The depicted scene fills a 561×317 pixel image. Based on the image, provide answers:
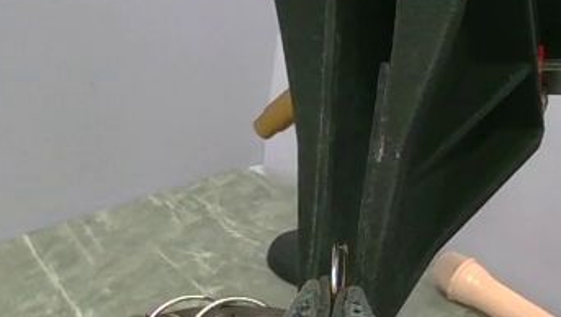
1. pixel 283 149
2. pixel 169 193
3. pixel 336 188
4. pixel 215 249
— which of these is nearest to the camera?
pixel 336 188

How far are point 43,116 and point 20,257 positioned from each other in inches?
5.53

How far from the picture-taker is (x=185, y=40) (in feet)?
2.755

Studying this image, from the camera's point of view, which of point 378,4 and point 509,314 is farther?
point 509,314

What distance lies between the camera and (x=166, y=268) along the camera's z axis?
0.732 meters

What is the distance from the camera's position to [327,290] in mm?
137

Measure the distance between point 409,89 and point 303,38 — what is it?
0.099ft

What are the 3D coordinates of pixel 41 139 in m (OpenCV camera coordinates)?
(-0.237, -0.017, 0.745)

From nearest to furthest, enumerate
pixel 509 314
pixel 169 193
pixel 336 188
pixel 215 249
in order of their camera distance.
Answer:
pixel 336 188 < pixel 509 314 < pixel 215 249 < pixel 169 193

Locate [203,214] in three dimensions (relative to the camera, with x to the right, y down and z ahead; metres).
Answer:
(-0.088, 0.068, 0.846)

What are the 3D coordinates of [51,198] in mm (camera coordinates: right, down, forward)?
(-238, 44, 776)

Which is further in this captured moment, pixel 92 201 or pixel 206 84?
pixel 206 84

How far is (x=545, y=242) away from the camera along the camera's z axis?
30.03 inches

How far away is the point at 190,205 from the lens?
2.841 feet

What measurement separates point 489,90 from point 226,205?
715 millimetres

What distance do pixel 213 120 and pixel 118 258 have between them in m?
0.250

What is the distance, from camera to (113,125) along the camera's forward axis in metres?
0.806

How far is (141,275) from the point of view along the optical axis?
0.714 metres

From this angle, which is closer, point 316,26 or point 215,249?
point 316,26

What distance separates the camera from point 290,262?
746 millimetres

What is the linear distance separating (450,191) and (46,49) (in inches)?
23.99

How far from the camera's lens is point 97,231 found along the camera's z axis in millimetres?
785

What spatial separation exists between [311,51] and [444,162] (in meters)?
0.042
